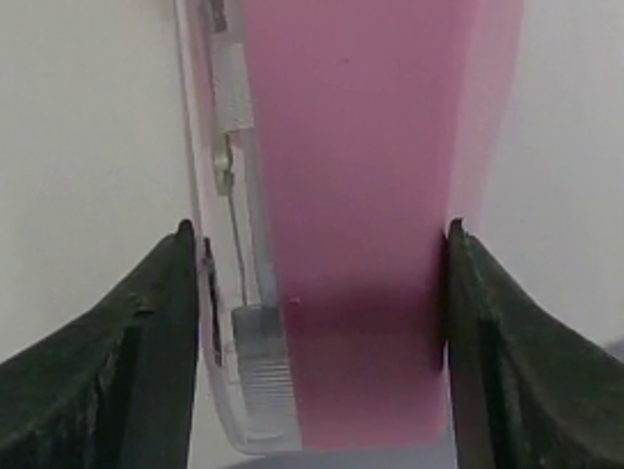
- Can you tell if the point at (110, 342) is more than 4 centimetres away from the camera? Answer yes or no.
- yes
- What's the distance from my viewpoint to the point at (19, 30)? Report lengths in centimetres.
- 33 centimetres
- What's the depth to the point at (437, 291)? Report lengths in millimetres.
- 141 millimetres
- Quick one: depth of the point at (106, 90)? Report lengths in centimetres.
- 35 centimetres
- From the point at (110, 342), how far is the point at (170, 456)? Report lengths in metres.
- 0.03 metres
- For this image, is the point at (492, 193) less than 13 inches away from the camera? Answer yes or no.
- no
